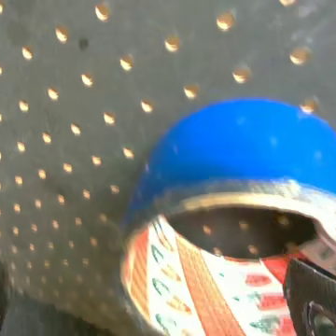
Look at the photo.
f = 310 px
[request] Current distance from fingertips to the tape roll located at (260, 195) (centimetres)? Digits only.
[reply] 4.2
